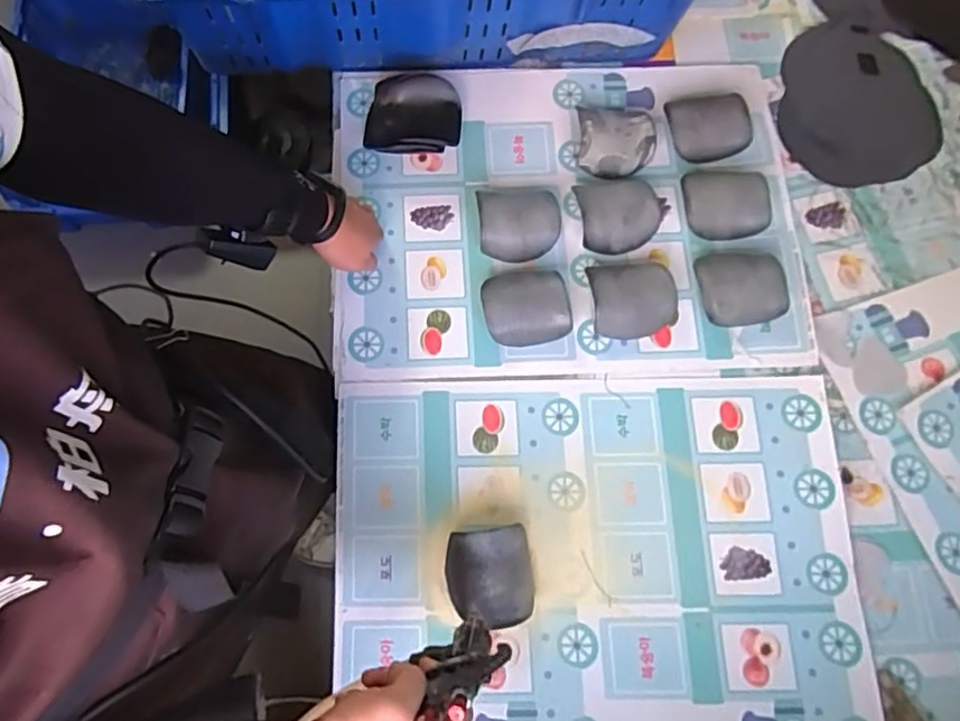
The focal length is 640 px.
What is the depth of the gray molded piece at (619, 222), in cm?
74.5
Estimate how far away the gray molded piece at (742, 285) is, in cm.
71.8
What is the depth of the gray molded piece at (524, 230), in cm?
74.4
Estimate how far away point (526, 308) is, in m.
0.703
